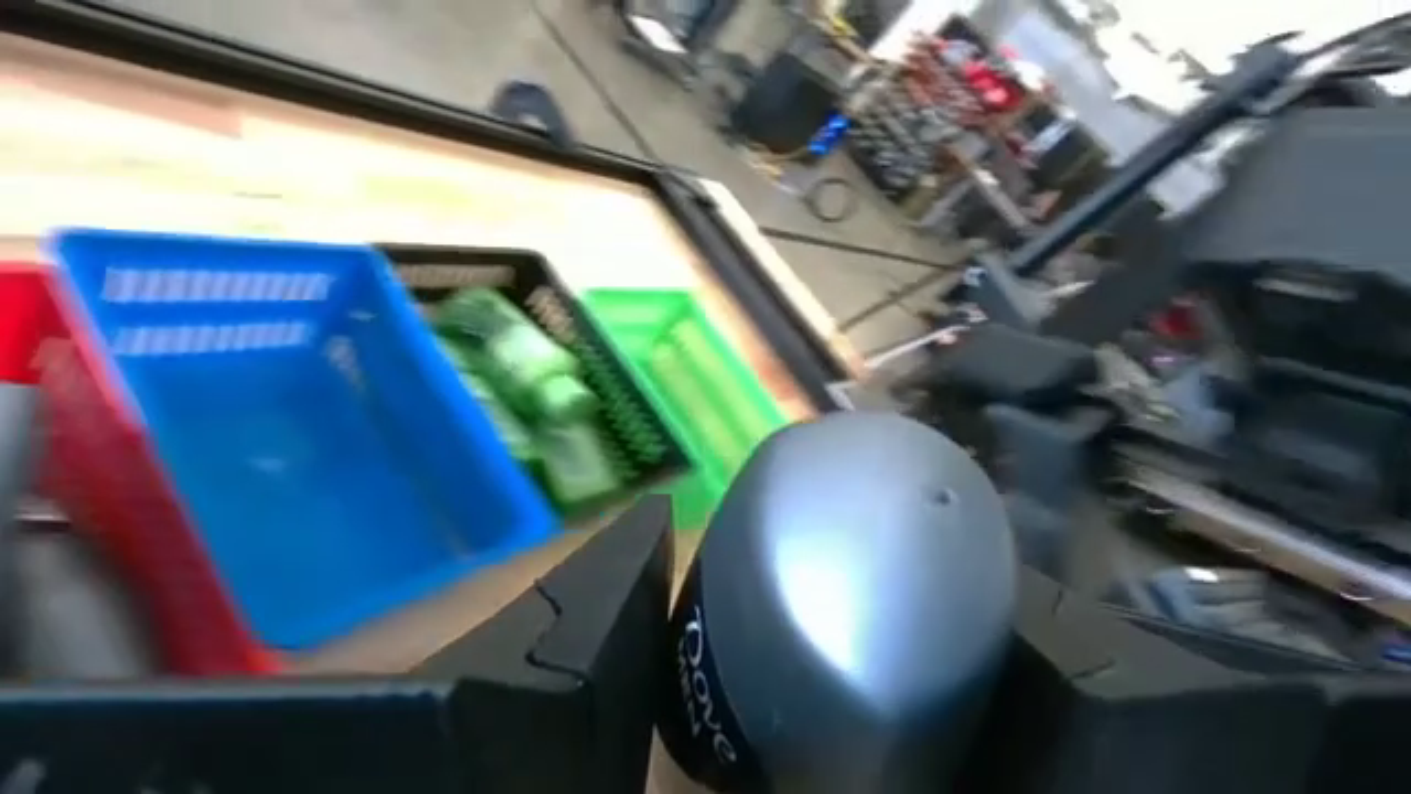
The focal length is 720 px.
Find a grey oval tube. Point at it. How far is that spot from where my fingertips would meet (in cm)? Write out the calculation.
Where the fingertips would meet: at (777, 527), depth ≈ 11.0 cm
Grey oval tube: at (845, 609), depth ≈ 6.5 cm
Ahead = object depth − fingertip depth = 6.5 − 11.0 = -4.5 cm
Right of the fingertips ≈ 0.2 cm
Down from the fingertips ≈ 0.0 cm
Straight-line distance = √(ahead² + right² + down²) = √((-4.5)² + 0.2² + 0.0²) = 4.5 cm
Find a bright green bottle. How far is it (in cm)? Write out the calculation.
Position in the image: (532, 367)
Edge pixels: (494, 384), (541, 331)
Apparent span = √((541 − 494)² + (384 − 331)²) = 71 px
True span ≈ 3.5 cm
Depth = focal length × true span ÷ apparent span = 720 × 3.5 ÷ 71 = 35.5 cm
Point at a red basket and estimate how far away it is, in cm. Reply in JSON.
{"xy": [104, 481], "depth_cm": 21.0}
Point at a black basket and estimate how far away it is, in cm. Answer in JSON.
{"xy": [437, 267], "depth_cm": 35.8}
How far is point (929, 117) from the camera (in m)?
3.329
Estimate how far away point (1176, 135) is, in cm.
80.9
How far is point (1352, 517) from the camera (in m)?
0.148
